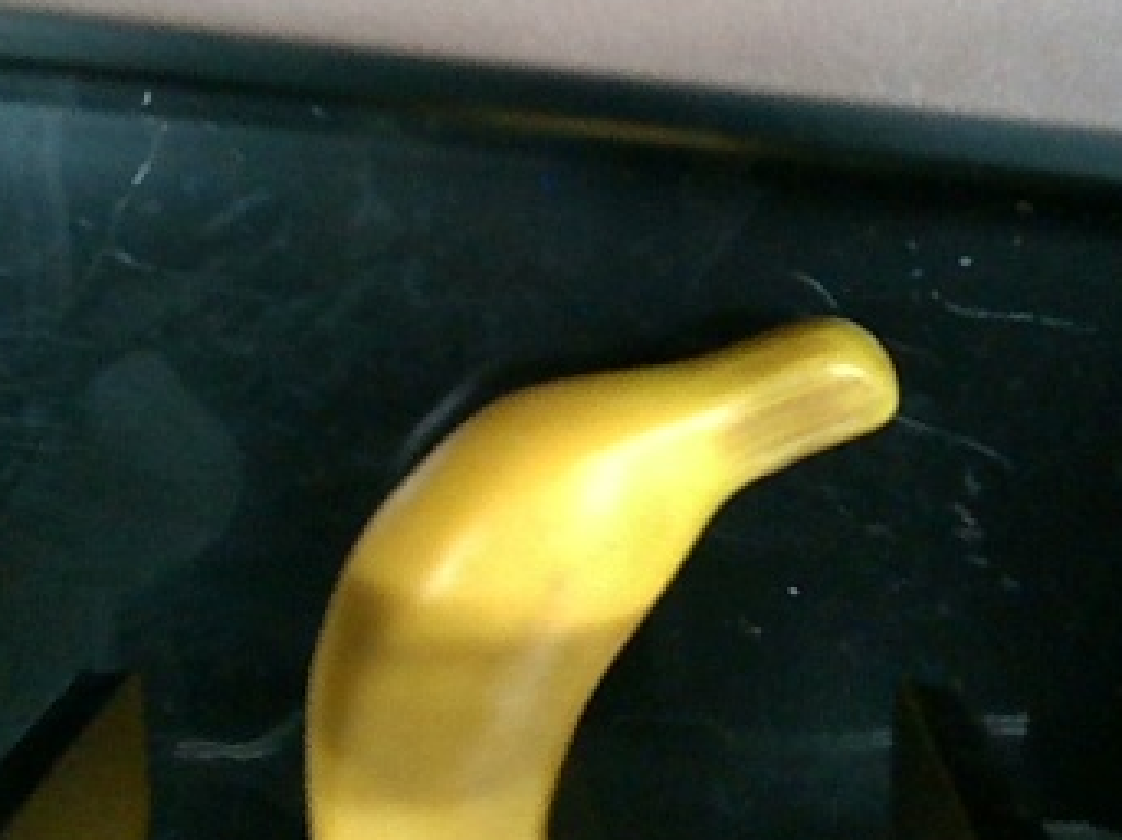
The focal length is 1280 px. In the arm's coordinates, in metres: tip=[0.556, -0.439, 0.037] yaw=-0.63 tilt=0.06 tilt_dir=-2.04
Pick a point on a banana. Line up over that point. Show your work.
Banana: pixel (510, 566)
Going straight down, the gripper lands at: (519, 737)
Offset right in the picture ≈ 0.000 m
Offset up in the picture ≈ 0.024 m
Picture right, in the arm's axes = (cos(yaw), sin(yaw)) = (cos(-0.63), sin(-0.63)) = (0.808, -0.589)
Picture up, in the arm's axes = (-sin(yaw), cos(yaw)) = (0.589, 0.808)
Move = offset right · picture right + offset up · picture up = 0.000 · (0.808, -0.589) + 0.024 · (0.589, 0.808) = (0.014, 0.019) m
Target = tip + move = (0.556, -0.439) + (0.014, 0.019) = (0.570, -0.420) m
Length of the move = √(0.014² + 0.019²) = 0.024 m
Lined up before the move (within 0.02 m)? 0.024 ≥ 0.02, so no
